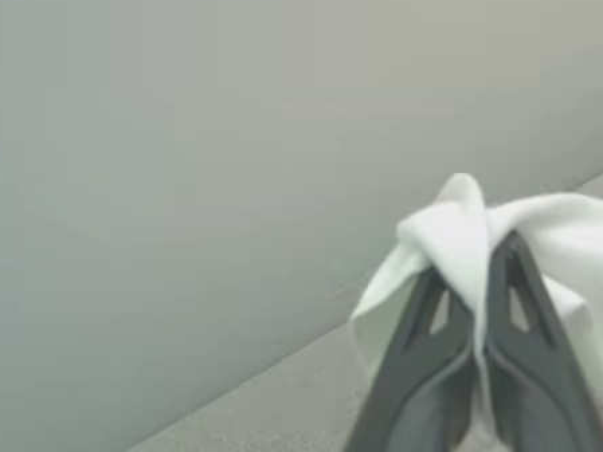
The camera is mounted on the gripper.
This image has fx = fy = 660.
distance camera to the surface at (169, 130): 60 cm
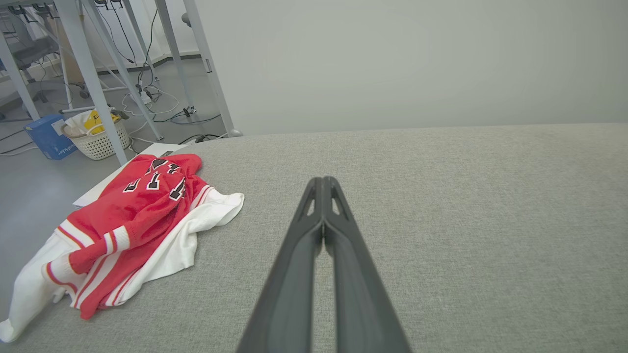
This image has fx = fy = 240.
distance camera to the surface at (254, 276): 23 cm
